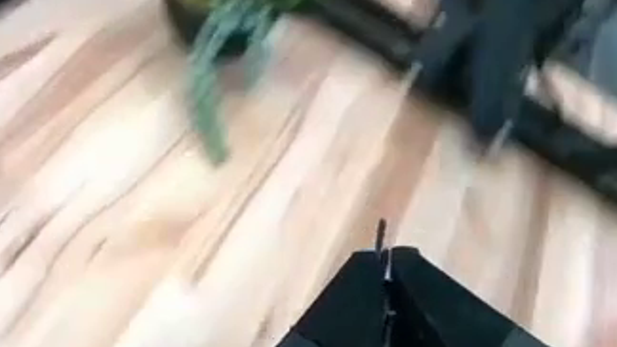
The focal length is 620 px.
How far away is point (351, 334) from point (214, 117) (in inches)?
17.01

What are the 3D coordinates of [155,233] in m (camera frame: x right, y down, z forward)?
(-0.103, 0.041, 0.421)

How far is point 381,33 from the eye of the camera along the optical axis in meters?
0.64

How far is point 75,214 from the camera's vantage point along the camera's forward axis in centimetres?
40.7

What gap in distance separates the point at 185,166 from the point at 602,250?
0.40m

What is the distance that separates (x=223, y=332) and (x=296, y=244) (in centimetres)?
9.1

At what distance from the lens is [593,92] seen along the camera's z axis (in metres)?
0.74

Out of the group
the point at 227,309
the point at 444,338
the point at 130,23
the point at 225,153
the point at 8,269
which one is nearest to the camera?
the point at 444,338

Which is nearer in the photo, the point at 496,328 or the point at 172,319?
the point at 496,328

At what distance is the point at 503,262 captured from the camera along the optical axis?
528mm

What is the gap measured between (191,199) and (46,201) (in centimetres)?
9.6

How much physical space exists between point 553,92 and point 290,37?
0.32 m

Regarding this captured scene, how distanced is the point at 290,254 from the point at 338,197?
7.4cm

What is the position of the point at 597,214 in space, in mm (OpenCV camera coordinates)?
(295, 42, 620)

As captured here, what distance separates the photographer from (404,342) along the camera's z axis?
89 mm

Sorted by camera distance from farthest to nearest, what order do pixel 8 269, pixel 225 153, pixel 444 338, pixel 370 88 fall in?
1. pixel 370 88
2. pixel 225 153
3. pixel 8 269
4. pixel 444 338

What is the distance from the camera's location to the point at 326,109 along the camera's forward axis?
559 mm

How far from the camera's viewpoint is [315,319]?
3.03 inches

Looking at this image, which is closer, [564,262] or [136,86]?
[136,86]

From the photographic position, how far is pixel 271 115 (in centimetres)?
52.8

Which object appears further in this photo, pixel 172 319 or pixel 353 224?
pixel 353 224

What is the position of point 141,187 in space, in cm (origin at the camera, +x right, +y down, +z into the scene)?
(-11.7, 1.0, 43.8)

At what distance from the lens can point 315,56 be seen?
0.60 m
